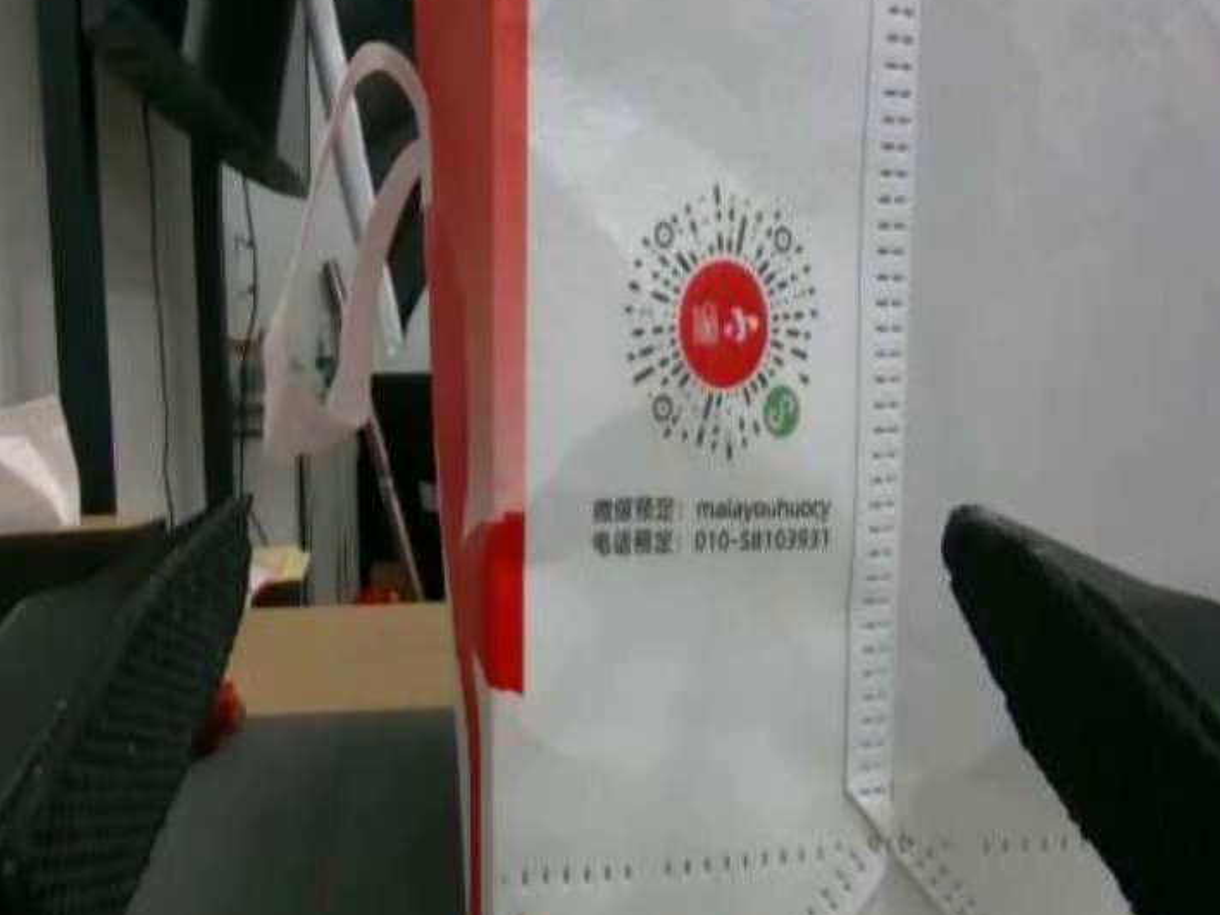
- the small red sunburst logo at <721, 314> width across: 0.039 m
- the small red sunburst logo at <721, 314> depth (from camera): 0.176 m
